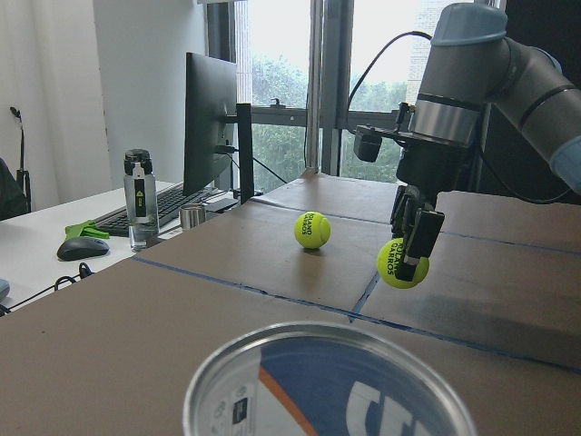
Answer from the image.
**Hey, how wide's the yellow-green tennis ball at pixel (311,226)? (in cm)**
6.7 centimetres

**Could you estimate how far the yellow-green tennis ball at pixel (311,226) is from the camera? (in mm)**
771 millimetres

